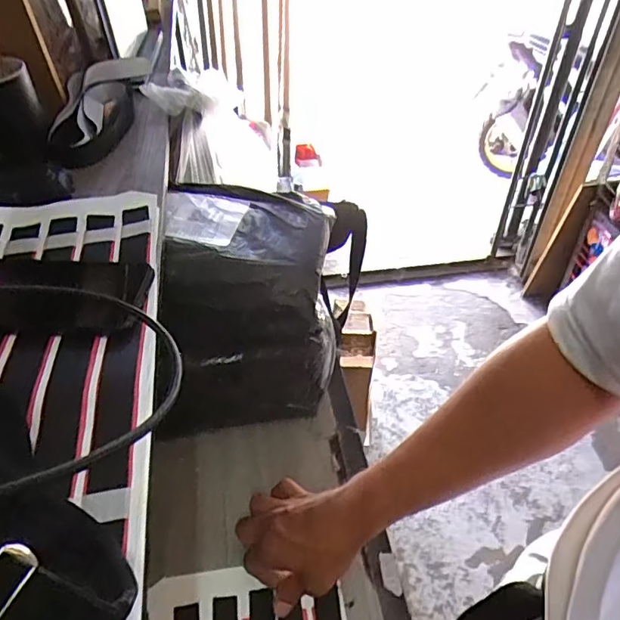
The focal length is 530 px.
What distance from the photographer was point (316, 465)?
668mm

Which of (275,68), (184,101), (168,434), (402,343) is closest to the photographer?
(168,434)

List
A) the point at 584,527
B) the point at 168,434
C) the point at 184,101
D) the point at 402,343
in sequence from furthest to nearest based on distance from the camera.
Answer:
the point at 402,343, the point at 184,101, the point at 168,434, the point at 584,527

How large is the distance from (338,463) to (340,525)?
0.636ft

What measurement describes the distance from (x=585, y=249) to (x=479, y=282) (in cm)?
47.6

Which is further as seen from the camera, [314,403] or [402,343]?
[402,343]

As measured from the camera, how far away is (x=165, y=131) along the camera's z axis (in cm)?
68.0

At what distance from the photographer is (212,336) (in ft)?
1.903

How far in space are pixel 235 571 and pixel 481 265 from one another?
176.7cm

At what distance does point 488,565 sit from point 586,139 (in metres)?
1.315

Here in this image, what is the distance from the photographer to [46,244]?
489mm

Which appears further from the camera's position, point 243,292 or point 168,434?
point 168,434

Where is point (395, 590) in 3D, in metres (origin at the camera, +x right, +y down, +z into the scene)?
(0.092, 0.303, 0.573)

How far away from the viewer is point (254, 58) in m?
1.322

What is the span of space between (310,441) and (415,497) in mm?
246

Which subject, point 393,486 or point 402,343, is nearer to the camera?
point 393,486

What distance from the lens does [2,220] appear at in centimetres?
51.2

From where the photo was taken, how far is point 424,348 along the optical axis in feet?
6.150

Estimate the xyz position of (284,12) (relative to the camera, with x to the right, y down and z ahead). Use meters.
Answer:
(-0.066, -0.771, 1.376)

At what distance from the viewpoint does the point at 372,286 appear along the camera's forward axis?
82.15 inches

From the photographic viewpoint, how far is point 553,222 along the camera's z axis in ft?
6.276

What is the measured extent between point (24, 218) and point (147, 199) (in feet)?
0.390

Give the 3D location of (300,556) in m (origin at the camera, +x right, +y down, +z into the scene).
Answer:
(-0.009, 0.224, 0.482)
